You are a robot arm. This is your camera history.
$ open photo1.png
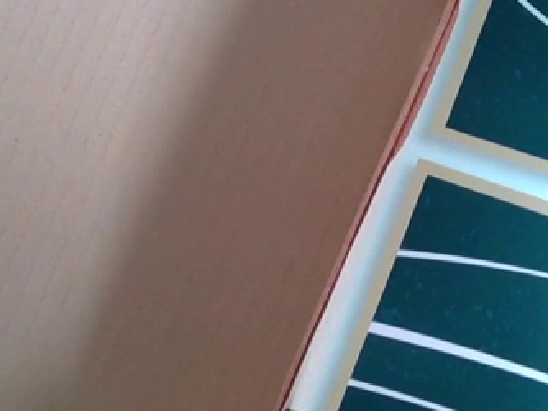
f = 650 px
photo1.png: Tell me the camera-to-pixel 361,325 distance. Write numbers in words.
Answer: Fifty-eight centimetres
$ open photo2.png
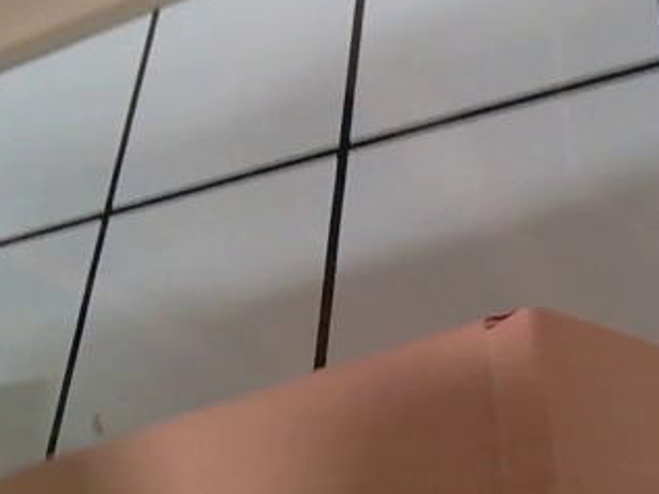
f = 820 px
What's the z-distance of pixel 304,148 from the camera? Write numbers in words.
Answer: Twenty-seven centimetres
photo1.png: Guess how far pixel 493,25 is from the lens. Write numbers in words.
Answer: Fifty-five centimetres
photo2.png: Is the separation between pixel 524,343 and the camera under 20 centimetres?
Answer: Yes
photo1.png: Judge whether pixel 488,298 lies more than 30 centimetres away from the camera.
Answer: Yes
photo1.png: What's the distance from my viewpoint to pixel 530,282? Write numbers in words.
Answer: Fifty-five centimetres
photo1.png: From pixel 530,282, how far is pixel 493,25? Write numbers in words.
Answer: Twenty-two centimetres
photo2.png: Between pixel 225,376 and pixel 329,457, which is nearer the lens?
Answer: Pixel 329,457
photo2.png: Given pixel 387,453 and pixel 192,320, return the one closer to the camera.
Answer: Pixel 387,453
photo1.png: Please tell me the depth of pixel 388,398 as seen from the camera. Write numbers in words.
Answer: Fifty-eight centimetres
